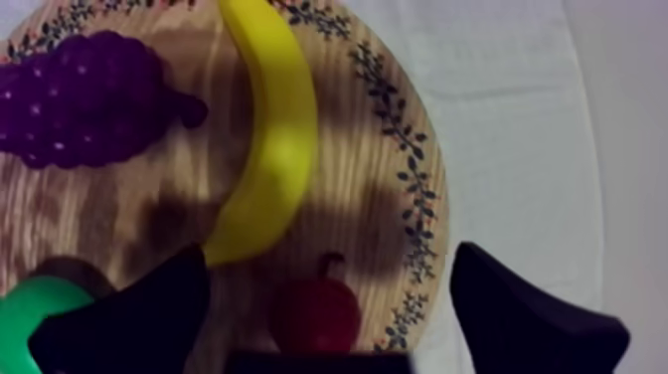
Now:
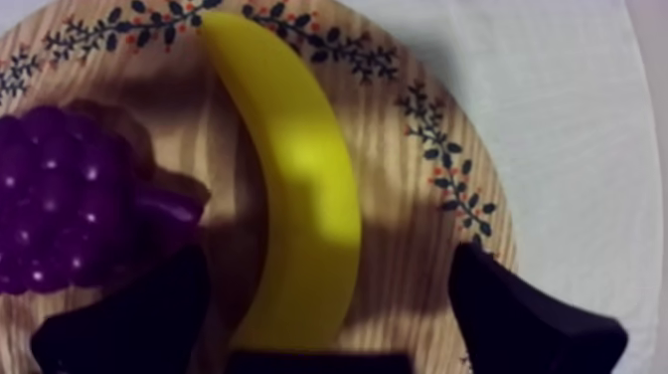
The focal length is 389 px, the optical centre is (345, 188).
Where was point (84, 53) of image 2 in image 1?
[129, 7]
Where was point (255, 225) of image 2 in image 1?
[242, 133]
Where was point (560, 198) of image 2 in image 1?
[487, 143]
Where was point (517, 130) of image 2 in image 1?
[447, 85]
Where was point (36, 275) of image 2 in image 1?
[87, 137]
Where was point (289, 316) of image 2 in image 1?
[263, 182]
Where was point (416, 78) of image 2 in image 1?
[363, 37]
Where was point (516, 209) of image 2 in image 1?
[446, 146]
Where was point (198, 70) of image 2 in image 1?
[210, 24]
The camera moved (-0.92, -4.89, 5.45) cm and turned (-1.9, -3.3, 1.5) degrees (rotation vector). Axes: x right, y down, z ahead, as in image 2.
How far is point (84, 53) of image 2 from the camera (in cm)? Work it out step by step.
Match in image 1: (129, 7)
Lens distortion: too large to triangulate
Depth ≈ 11.9 cm
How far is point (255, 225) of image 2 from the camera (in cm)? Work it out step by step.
Match in image 1: (242, 133)
Lens distortion: small
Corrected for the turn = (242, 133) rotated by (1.9, 3.3, -1.5) degrees = (264, 123)
Parallax in y = 123 − 225 = -102 px
Pixels from centre = 123 − 188 = -65 px
Depth = (focal length × move down − pixels from centre × move ahead) / parallax = (389 × (-4.89) − (-65) × 5.45) / (-102) = (-1902.21 − (-354.25)) / (-102) = -1547.96 / (-102) = 15.2 cm
